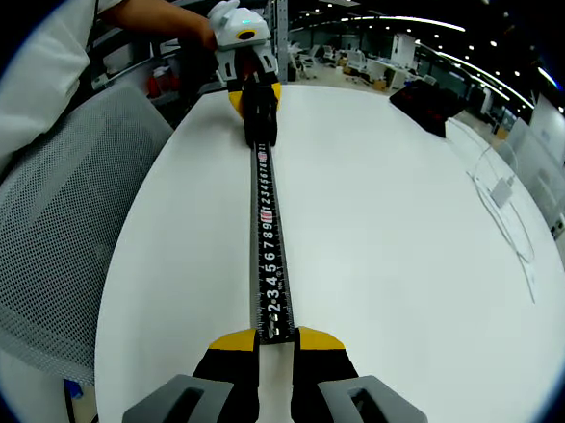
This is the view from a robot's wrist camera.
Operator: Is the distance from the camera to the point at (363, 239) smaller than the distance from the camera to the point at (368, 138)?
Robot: Yep.
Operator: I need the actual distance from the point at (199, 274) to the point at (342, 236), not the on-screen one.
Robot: 12.8 cm.
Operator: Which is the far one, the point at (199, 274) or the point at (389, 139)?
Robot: The point at (389, 139).
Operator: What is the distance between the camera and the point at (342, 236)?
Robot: 17.9 cm.
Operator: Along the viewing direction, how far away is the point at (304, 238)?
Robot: 17.6 cm.
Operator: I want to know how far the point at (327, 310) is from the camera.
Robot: 13.5 cm.
